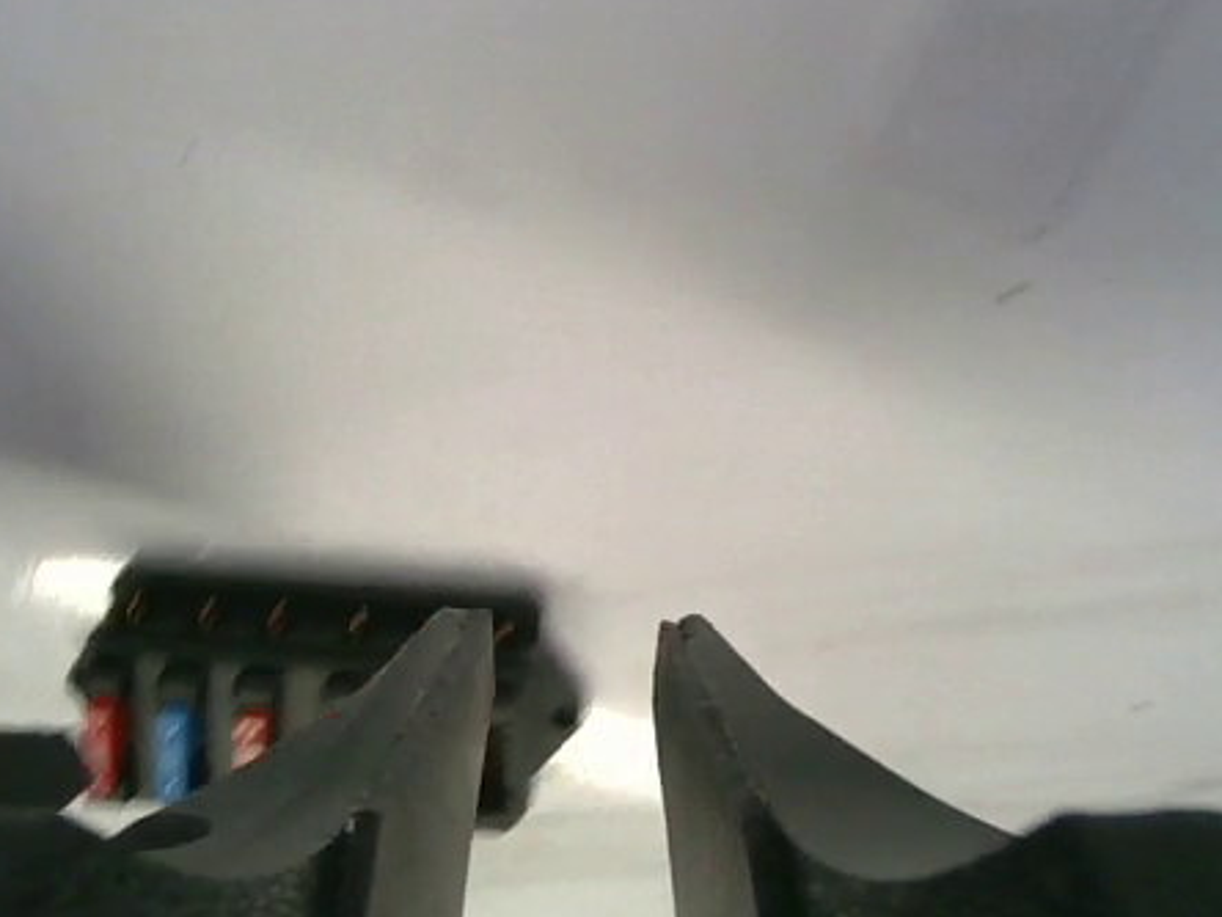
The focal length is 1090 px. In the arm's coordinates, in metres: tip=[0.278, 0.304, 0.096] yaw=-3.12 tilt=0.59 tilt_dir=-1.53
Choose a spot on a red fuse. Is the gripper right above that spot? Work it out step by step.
Red fuse: pixel (108, 717)
Where the gripper would land: (573, 476)
Offset right in the picture: about -0.093 m
Offset up in the picture: about -0.042 m
Picture right, in the arm's axes = (cos(yaw), sin(yaw)) = (cos(-3.12), sin(-3.12)) = (-1.000, -0.022)
Picture up, in the arm's axes = (-sin(yaw), cos(yaw)) = (0.022, -1.000)
Move = offset right * picture right + offset up * picture up = -0.093 * (-1.000, -0.022) + (-0.042) * (0.022, -1.000) = (0.092, 0.044) m
Goal = tip + move = (0.278, 0.304) + (0.092, 0.044) = (0.370, 0.348) m
Distance to move = sqrt(0.092^2 + 0.044^2) = 0.102 m
Lined up (within 0.02 m)? 0.102 >= 0.02, so no
